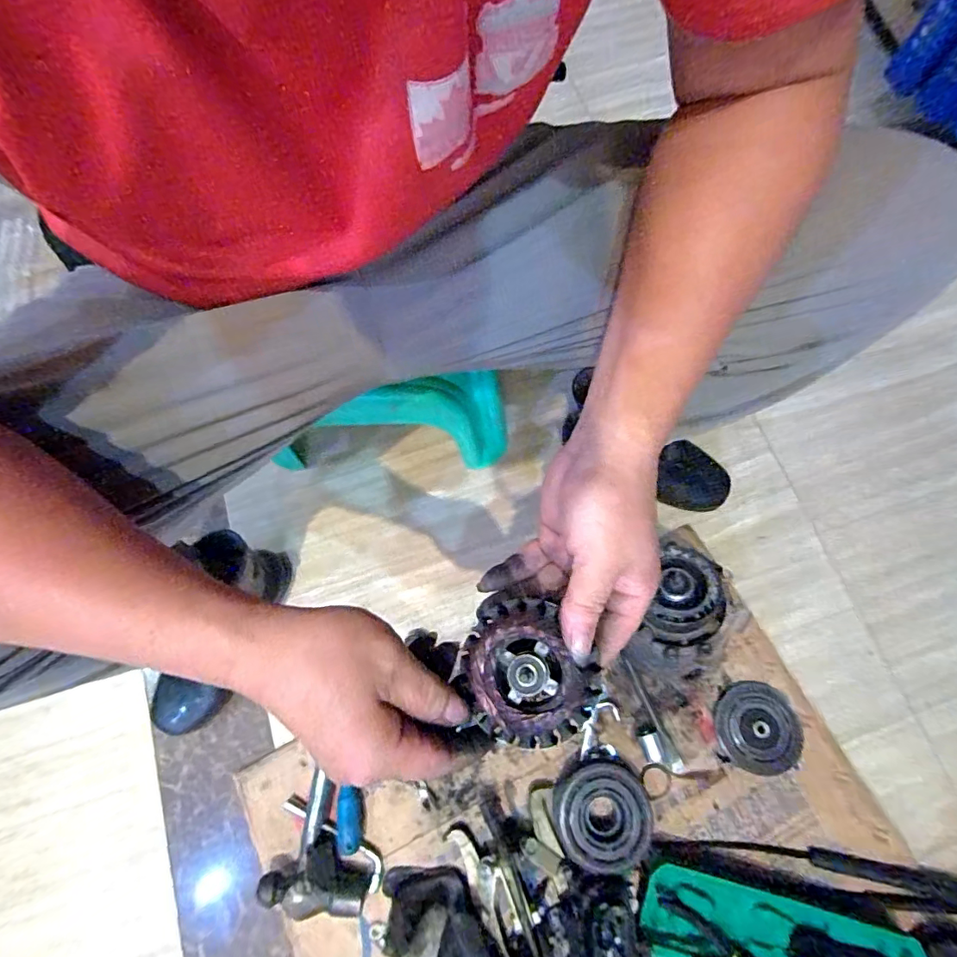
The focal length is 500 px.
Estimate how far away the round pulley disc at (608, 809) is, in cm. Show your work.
Edge pixels: (602, 757), (602, 875)
Physical size ≈ 14.1 cm
Size in the image = 875 - 757 = 118 px
Depth = focal length × physical size / size in the image = 500 × 14.1 / 118 = 59.7 cm
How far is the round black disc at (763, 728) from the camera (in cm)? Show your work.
Edge pixels: (757, 681), (758, 775)
Physical size ≈ 12.1 cm
Size in the image = √((758 - 757)² + (775 - 681)²) = 94 px
Depth = focal length × physical size / size in the image = 500 × 12.1 / 94 = 64.4 cm
